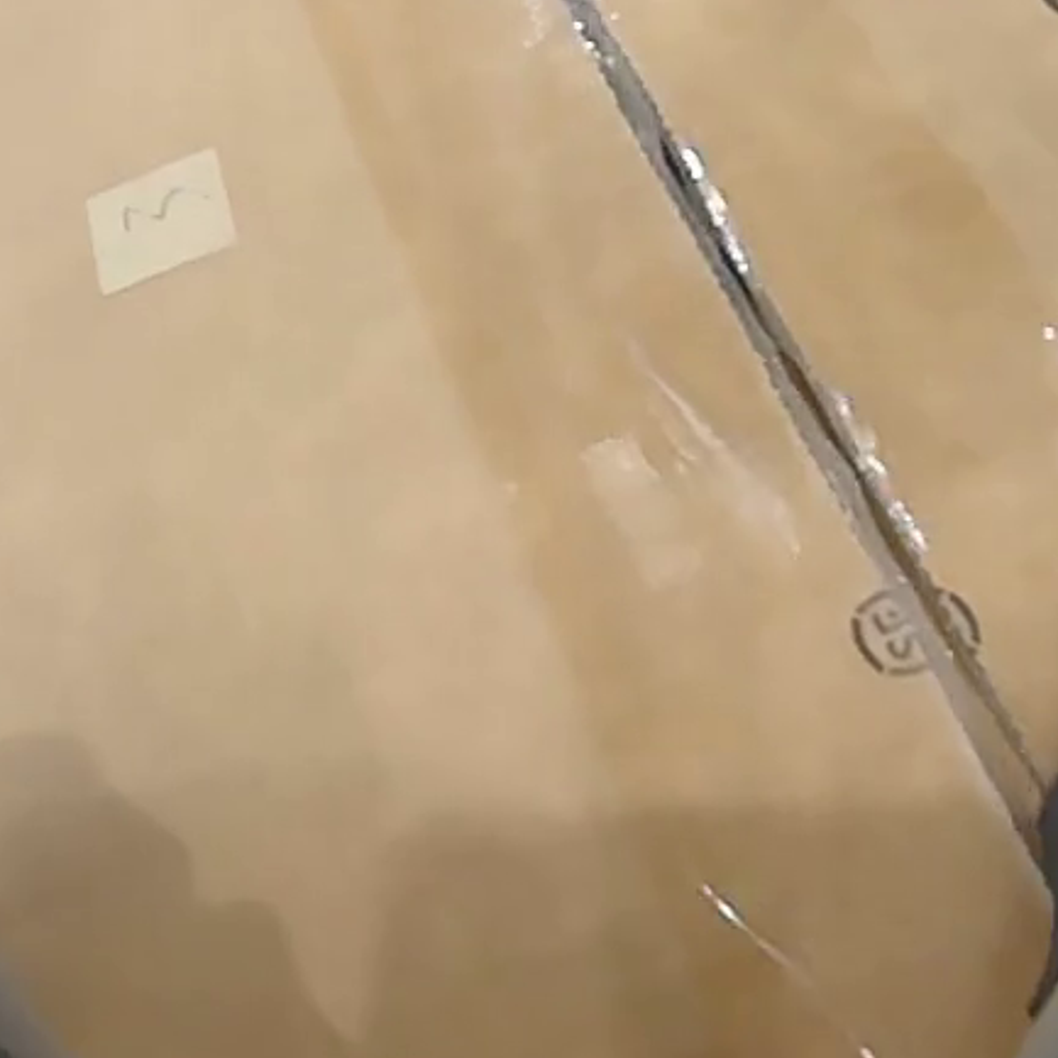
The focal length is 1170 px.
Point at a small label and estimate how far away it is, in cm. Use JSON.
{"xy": [155, 216], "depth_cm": 16.5}
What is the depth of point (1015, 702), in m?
0.12
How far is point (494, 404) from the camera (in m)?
0.14
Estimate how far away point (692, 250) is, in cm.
14.8
